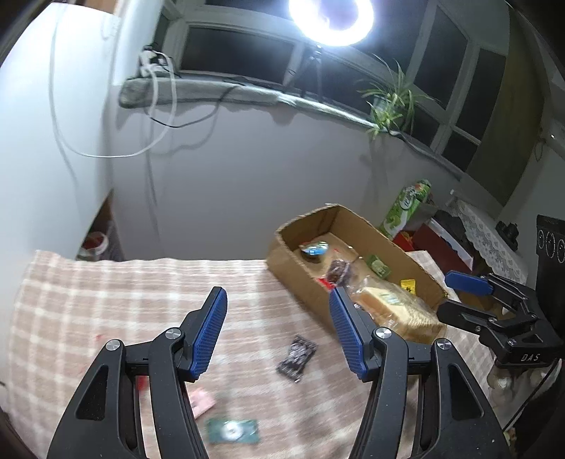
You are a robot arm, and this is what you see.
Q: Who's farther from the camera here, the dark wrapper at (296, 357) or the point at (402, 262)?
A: the point at (402, 262)
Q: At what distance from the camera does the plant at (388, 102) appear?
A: 52.8 centimeters
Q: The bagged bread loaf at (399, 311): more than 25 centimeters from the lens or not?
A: no
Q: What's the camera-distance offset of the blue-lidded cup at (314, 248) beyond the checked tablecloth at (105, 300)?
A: 12.7 centimeters
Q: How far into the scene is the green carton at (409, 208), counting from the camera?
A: 79.8 centimeters
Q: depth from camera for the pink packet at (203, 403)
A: 14.5 centimeters
